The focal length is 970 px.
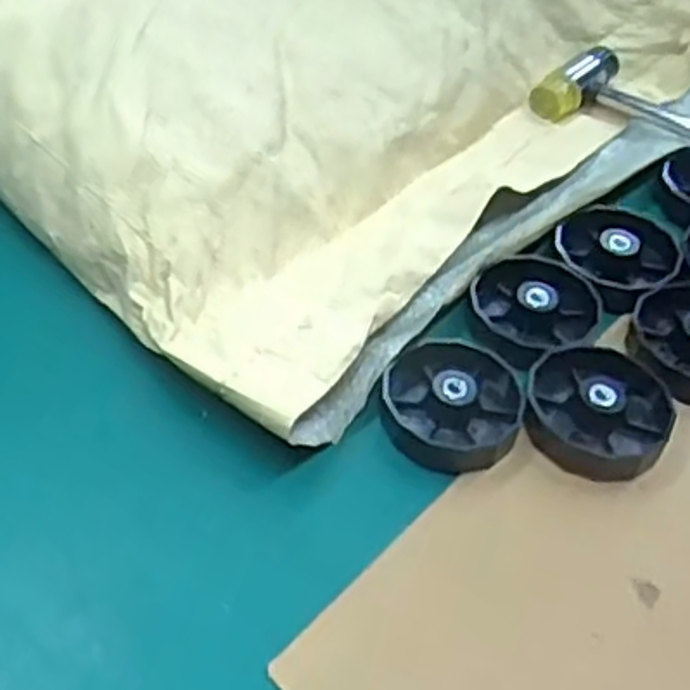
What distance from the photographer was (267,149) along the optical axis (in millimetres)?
528

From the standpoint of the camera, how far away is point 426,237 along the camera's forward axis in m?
0.541

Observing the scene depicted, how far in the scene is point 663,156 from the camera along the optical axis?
0.619 m

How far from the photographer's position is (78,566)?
17.32 inches

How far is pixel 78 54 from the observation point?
536mm

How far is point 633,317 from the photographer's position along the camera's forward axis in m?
0.546

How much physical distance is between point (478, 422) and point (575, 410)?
0.158ft

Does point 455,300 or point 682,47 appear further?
point 682,47

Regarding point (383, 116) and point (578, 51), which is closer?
point (383, 116)

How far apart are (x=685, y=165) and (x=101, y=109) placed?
1.216 feet

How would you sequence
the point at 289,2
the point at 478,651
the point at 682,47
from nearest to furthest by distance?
the point at 478,651 < the point at 289,2 < the point at 682,47

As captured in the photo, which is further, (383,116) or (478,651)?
(383,116)

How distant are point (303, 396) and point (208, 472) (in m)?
0.065

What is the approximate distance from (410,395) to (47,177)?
22.9 centimetres

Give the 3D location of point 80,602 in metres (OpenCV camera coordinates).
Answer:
(-0.116, 0.112, 0.428)

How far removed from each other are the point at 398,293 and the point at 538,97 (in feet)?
0.731

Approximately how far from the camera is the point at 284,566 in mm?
448

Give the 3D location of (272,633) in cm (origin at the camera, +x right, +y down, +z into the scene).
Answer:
(-3.2, 12.1, 42.7)

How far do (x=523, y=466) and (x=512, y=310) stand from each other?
0.096 m

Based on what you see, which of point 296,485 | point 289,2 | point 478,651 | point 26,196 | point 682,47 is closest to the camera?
point 478,651

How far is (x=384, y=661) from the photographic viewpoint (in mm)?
419

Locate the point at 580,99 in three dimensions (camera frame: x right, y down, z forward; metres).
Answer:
(0.160, -0.169, 0.672)

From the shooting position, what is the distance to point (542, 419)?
49.3cm
